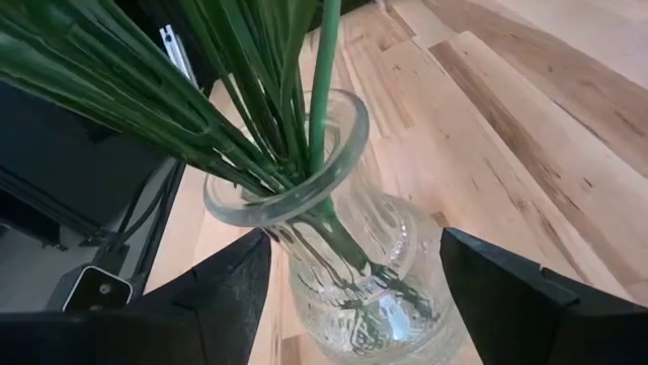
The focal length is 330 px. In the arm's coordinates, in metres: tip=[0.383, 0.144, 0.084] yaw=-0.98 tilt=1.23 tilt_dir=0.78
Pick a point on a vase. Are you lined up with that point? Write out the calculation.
Vase: pixel (383, 313)
Going straight down, the gripper lands at: (429, 331)
Gap right in the picture ≈ -0.016 m
Gap up in the picture ≈ 0.003 m
Picture right, in the arm's axes = (cos(yaw), sin(yaw)) = (cos(-0.98), sin(-0.98)) = (0.557, -0.830)
Picture up, in the arm's axes = (-sin(yaw), cos(yaw)) = (0.830, 0.557)
Move = gap right · picture right + gap up · picture up = -0.016 · (0.557, -0.830) + 0.003 · (0.830, 0.557) = (-0.006, 0.015) m
Target = tip + move = (0.383, 0.144) + (-0.006, 0.015) = (0.377, 0.159) m
Length of the move = √((-0.006)² + 0.015²) = 0.016 m
Lined up (within 0.02 m)? 0.016 < 0.02, so yes
